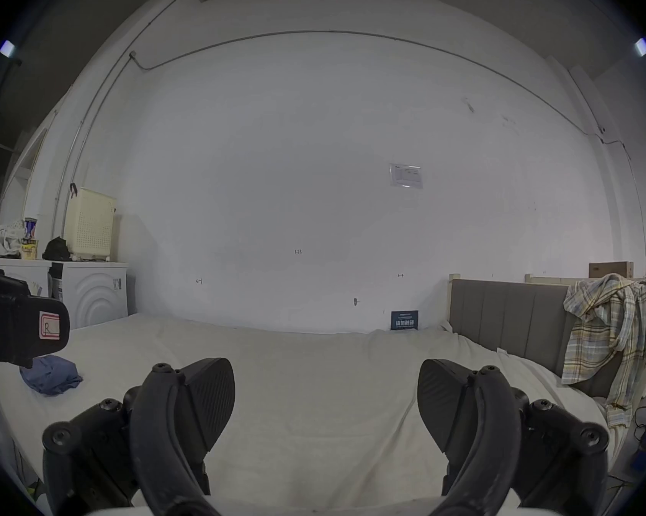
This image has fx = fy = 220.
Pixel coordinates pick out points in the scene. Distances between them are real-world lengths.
- Between point (408,289) and point (441,327), what's the distance?
- ~316 mm
- Depth to point (319,393), please.
- ~543 mm
- Using depth, how far is point (366,381) from point (335,411)?
- ~187 mm
- Tell me if point (366,381) is nearer to the camera than 800 mm. Return a boolean.
- True
- nearer the camera? point (298,380) or point (335,411)
- Point (335,411)
- Camera-to-point (441,327) range?
- ~1141 mm
